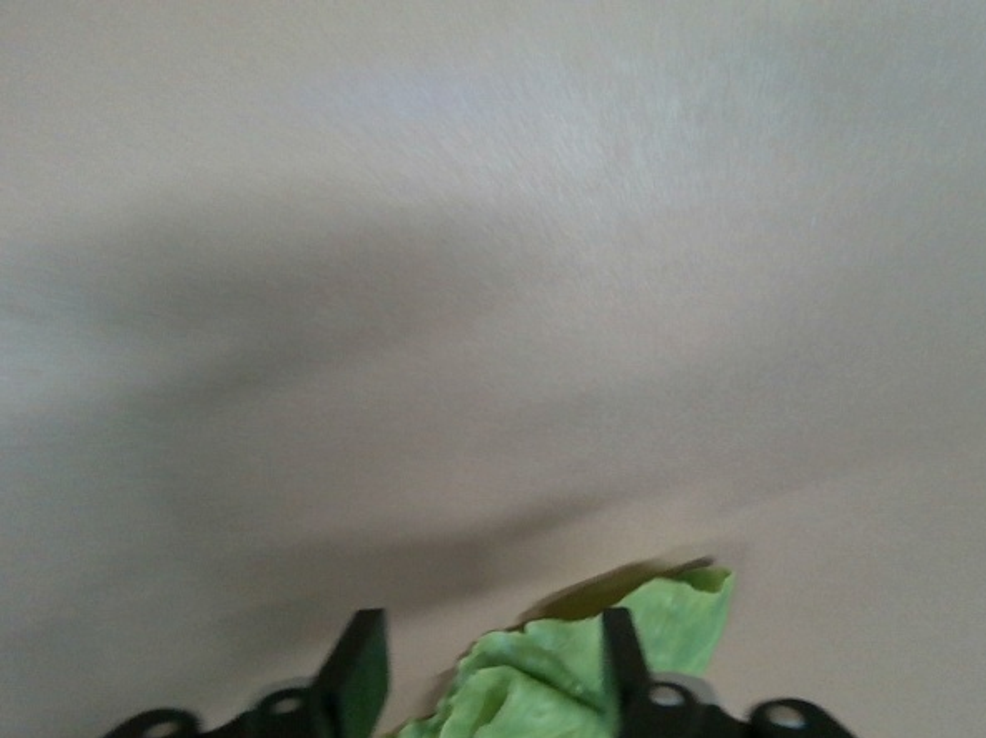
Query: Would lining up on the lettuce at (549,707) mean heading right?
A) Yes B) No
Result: A
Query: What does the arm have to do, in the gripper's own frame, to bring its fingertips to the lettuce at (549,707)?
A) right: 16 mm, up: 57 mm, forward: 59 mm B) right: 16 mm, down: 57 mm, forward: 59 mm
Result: B
